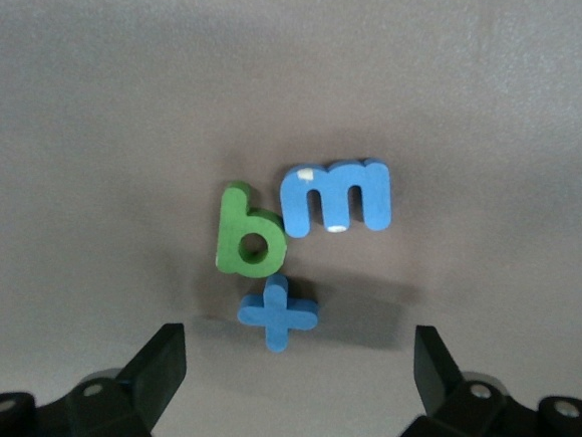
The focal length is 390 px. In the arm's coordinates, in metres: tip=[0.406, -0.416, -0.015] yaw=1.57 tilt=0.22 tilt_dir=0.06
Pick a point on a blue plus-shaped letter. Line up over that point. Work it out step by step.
Blue plus-shaped letter: at (278, 312)
Spot straight below the gripper: (299, 347)
Offset right in the image ≈ -0.006 m
Offset up in the image ≈ 0.026 m
Image right, in the arm's axes = (cos(yaw), sin(yaw)) = (cos(1.57), sin(1.57)) = (0.001, 1.000)
Image up, in the arm's axes = (-sin(yaw), cos(yaw)) = (-1.000, 0.001)
Move = offset right × image right + offset up × image up = -0.006 × (0.001, 1.000) + 0.026 × (-1.000, 0.001) = (-0.026, -0.006) m
New position = tip + move = (0.406, -0.416) + (-0.026, -0.006) = (0.380, -0.422) m
Length of the move = √((-0.026)² + (-0.006)²) = 0.027 m
Lined up to begin with (within 0.02 m)? 0.027 ≥ 0.02, so no
